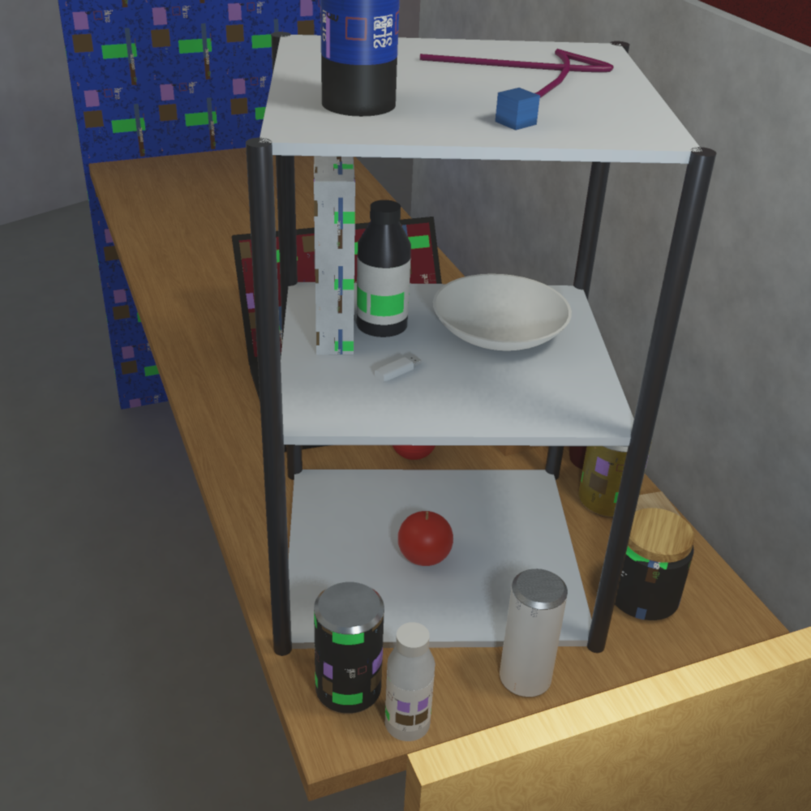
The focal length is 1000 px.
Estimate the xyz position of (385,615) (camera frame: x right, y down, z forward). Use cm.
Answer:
(-2.1, 22.6, 107.9)

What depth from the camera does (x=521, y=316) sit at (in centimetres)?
106.9

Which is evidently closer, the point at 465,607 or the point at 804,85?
the point at 465,607

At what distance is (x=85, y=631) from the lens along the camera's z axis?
1.867 metres

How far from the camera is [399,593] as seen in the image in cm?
110.6

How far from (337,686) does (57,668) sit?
3.367 ft

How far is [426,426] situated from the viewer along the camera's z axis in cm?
90.7

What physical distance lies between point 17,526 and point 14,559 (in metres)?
0.098

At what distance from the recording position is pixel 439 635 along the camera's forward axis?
3.473ft

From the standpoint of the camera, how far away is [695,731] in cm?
59.9

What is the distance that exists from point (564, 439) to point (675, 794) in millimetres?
345

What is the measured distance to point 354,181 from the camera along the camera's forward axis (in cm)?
89.7

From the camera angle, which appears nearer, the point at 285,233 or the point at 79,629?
the point at 285,233

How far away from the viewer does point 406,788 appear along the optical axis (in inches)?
21.66

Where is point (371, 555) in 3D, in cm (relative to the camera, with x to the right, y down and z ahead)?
(-3.9, 17.2, 115.4)

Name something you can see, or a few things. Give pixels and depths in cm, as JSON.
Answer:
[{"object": "jar", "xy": [655, 564], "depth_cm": 104.9}, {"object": "plug", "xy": [396, 368], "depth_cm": 96.7}]

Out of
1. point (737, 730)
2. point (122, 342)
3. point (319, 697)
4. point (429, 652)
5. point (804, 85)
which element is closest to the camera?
point (737, 730)

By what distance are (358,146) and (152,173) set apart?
1435 mm
